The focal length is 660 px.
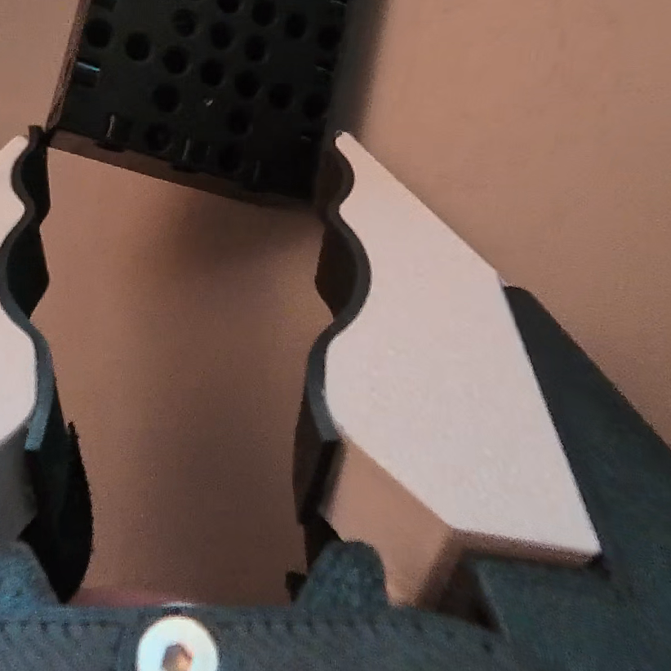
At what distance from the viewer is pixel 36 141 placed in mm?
109

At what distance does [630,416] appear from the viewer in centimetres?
8.5

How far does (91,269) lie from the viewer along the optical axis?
172mm

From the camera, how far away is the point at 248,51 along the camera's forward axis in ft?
0.445

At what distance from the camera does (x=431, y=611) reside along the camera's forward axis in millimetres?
76

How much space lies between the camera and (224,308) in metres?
0.163

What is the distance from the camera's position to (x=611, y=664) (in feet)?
0.215
